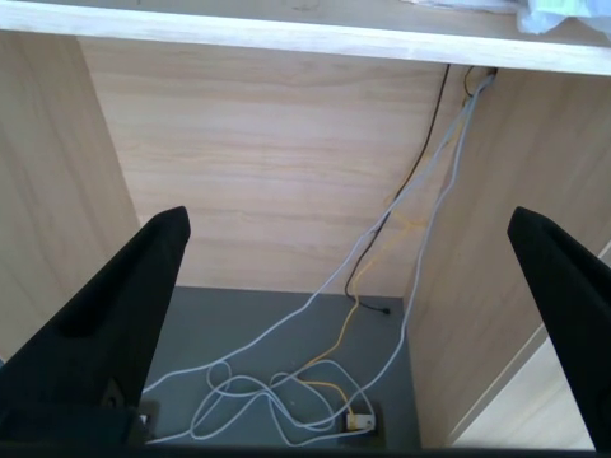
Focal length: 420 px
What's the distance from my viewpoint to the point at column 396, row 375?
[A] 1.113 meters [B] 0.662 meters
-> A
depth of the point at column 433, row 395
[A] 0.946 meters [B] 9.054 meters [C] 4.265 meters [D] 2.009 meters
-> A
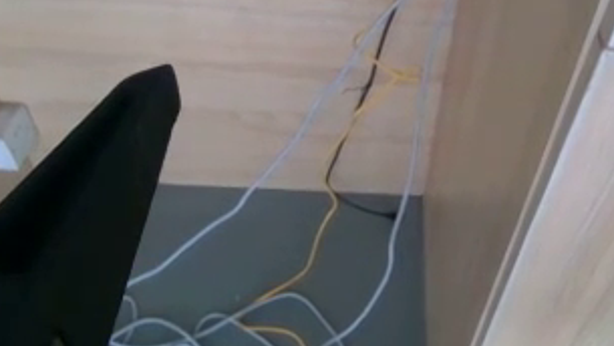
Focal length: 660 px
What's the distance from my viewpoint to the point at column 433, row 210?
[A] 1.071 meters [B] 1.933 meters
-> A
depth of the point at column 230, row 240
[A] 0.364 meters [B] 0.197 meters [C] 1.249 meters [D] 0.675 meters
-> C
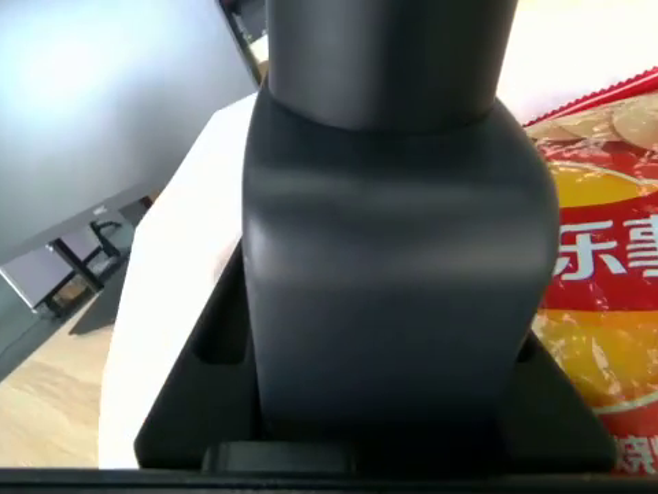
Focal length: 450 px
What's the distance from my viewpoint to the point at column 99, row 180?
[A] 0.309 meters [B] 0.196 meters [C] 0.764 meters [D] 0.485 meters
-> D
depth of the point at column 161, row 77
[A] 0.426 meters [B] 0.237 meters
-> A
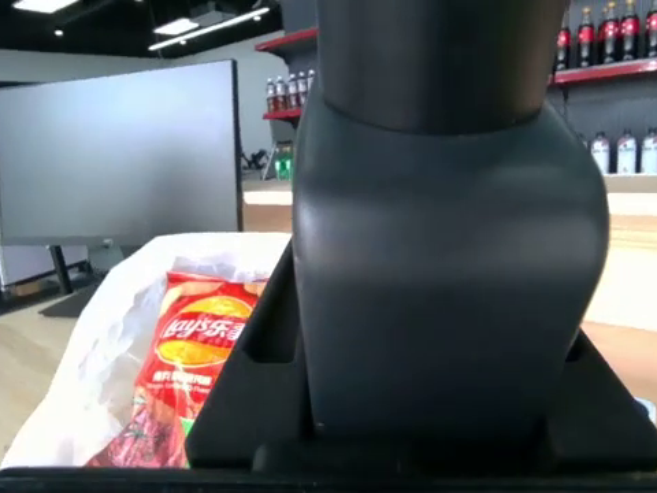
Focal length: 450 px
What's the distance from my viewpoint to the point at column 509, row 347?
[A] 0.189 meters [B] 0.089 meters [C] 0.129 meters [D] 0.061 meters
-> D
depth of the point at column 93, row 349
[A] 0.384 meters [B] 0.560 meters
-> A
